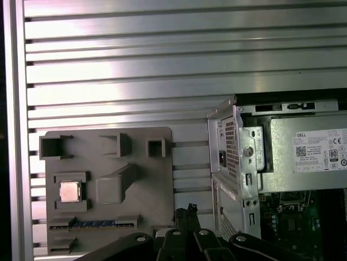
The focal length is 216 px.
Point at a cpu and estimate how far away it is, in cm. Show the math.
Location: (68, 191)
Edge pixels: (70, 181), (70, 202)
Size in pixels = 202 - 181 = 21 px
Real size: about 3.4 cm
Distance = focal length * real size / size in pixels = 216 * 3.4 / 21 = 35.0 cm
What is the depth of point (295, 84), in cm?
38.4
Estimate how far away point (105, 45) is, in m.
0.385
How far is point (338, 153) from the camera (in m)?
0.222
